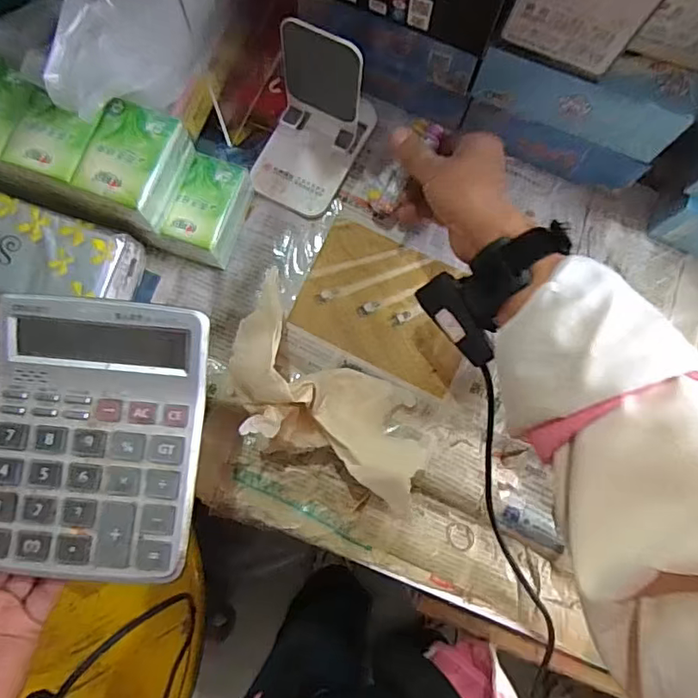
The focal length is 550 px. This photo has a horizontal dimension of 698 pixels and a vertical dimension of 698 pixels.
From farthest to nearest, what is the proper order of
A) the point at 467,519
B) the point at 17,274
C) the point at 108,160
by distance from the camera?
the point at 467,519 > the point at 17,274 > the point at 108,160

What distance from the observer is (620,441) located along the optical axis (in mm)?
285

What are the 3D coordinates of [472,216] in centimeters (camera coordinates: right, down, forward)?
(7.9, -8.6, 36.0)

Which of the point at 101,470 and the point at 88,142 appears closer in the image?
the point at 101,470

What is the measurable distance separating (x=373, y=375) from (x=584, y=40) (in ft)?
0.888

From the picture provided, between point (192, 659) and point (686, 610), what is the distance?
24.87 inches

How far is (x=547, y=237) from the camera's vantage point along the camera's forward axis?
33.4 cm

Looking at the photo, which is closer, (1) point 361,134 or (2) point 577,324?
(2) point 577,324

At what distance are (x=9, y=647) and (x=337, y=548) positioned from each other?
236 mm

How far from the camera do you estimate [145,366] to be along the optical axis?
1.120 feet

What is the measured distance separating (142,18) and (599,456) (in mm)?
374

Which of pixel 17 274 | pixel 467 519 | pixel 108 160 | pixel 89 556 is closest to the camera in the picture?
pixel 89 556

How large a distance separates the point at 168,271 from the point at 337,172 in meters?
0.170

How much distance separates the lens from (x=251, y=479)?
1.497 feet

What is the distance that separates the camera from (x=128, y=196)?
0.365m

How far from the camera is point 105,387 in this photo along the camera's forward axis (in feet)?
1.127

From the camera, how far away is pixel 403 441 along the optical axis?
436mm

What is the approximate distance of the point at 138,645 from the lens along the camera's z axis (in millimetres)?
702

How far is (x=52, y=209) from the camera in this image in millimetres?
406

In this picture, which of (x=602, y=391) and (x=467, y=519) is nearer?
(x=602, y=391)

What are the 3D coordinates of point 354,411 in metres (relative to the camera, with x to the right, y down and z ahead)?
(0.003, 0.050, 0.442)

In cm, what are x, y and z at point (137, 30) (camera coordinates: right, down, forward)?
(-13.5, -20.3, 33.8)

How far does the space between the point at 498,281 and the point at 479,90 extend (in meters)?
0.176
